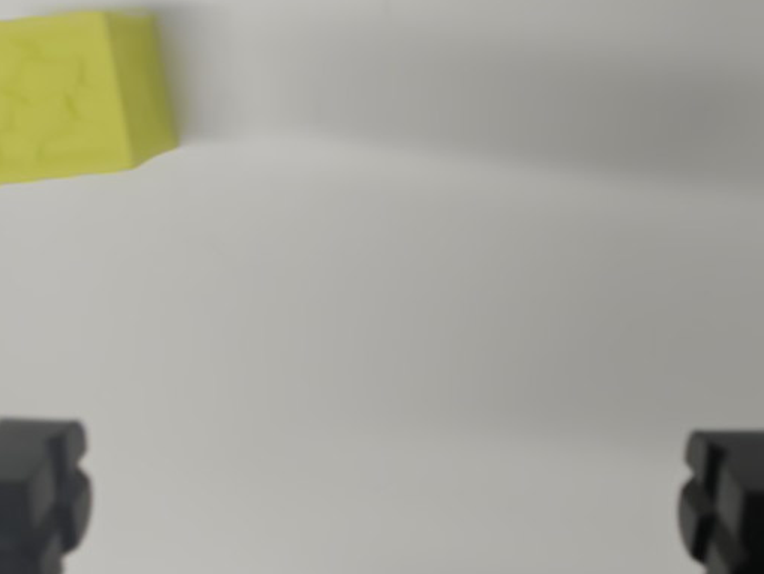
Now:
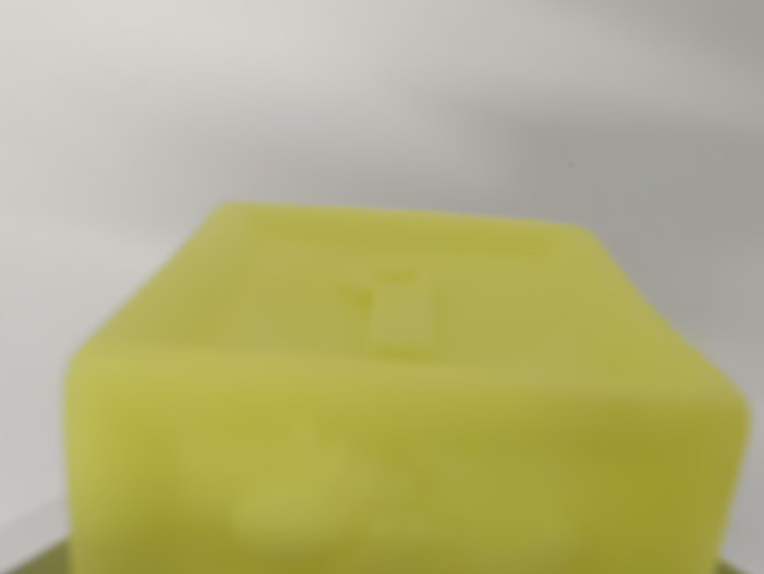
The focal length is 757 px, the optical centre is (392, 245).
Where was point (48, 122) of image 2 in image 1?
out of view
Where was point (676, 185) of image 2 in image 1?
[272, 35]
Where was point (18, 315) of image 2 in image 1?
out of view
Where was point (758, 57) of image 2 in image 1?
out of view
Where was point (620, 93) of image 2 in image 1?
out of view
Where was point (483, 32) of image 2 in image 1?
out of view
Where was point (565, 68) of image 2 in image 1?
out of view
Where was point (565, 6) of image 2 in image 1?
out of view
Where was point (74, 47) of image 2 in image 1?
out of view
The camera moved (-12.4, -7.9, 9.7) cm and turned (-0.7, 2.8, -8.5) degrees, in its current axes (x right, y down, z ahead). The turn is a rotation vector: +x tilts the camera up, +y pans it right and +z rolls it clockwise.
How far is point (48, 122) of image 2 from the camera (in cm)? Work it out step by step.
In image 1: out of view, so can't triangulate
Estimated depth ≈ 19.8 cm
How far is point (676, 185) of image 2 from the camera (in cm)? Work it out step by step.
In image 1: (272, 35)
Lens distortion: small
With the camera's turn undone = (272, 35) rotated by (0.7, -2.8, 8.5) degrees = (267, 5)
Parallax in x = 267 − 676 = -409 px
Pixels from centre = 267 − 392 = -125 px
Depth = (focal length × move right − pixels from centre × move ahead) / parallax = (757 × (-12.4) − (-125) × 9.7) / (-409) = (-9386.8 − (-1212.5)) / (-409) = -8174.3 / (-409) = 20.0 cm
